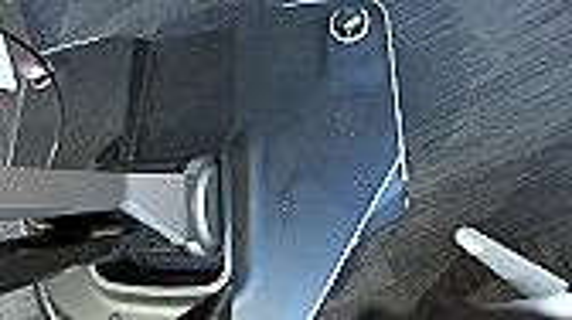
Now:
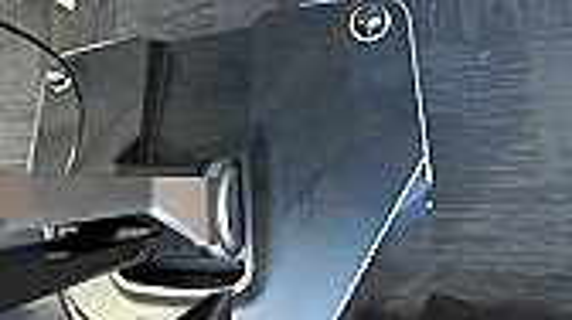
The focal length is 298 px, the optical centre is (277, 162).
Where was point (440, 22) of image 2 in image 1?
out of view
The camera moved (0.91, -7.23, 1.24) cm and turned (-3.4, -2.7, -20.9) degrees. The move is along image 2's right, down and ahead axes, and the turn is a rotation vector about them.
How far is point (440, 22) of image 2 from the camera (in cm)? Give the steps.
In image 1: out of view, so can't triangulate
Depth by eye ≈ 65.7 cm
